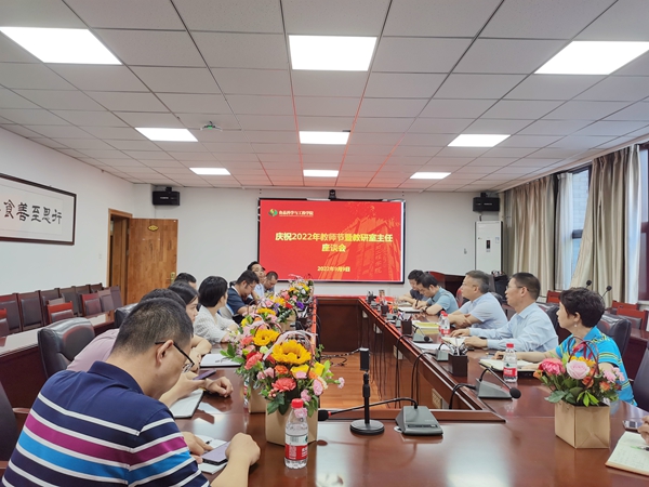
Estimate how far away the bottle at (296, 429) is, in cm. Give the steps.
Endpoints: (297, 398), (296, 468)
Physical size ≈ 19.6 cm
Apparent size = √((297 − 296)² + (468 − 398)²) = 70 px
Focal length ≈ 510 px
Depth = focal length × physical size ÷ apparent size = 510 × 19.6 ÷ 70 = 142.8 cm
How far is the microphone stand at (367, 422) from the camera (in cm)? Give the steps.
Endpoints: (364, 373), (381, 433)
Physical size ≈ 21.2 cm
Apparent size = √((381 − 364)² + (433 − 373)²) = 62 px
Depth = focal length × physical size ÷ apparent size = 510 × 21.2 ÷ 62 = 174.4 cm
